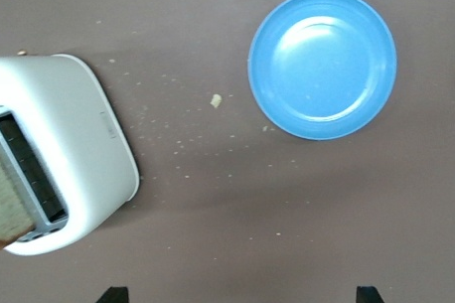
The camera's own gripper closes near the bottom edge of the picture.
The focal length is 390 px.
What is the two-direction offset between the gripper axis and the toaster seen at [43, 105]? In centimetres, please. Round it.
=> left: 23; up: 9
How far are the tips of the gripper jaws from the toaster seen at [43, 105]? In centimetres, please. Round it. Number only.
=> 36
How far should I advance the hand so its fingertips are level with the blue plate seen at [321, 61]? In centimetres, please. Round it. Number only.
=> 38
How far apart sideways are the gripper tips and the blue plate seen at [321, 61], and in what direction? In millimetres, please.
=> right: 83
